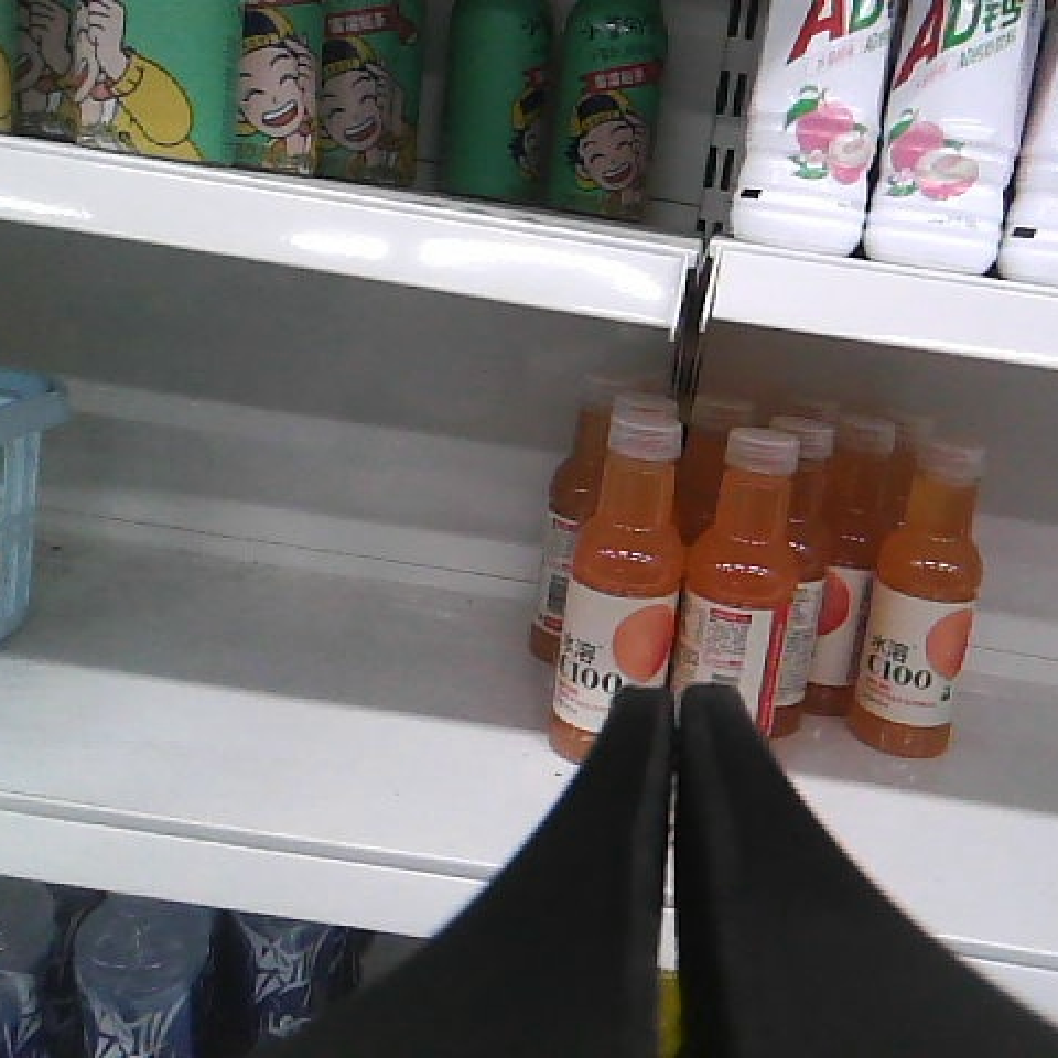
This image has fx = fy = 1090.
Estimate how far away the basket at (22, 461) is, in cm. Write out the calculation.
Real span ≈ 14.9 cm
Edge pixels: (22, 373), (22, 622)
Span in pixels = 622 - 373 = 249 px
Distance from the camera = focal length · real span / span in pixels = 1090 · 14.9 / 249 = 65.2 cm
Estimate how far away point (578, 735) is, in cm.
61.2
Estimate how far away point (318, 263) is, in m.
0.432
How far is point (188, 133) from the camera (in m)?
0.469
